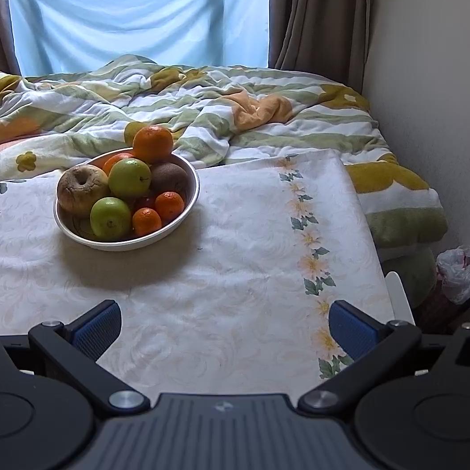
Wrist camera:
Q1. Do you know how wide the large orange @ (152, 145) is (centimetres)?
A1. 5.5 centimetres

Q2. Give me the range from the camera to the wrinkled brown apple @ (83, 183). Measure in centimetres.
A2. 38.6 centimetres

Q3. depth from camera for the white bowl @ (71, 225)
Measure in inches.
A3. 15.1 inches

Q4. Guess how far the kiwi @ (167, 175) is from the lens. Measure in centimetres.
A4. 41.5 centimetres

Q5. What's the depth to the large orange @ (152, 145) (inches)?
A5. 16.7 inches

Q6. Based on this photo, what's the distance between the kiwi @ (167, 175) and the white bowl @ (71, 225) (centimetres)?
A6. 13.8 centimetres

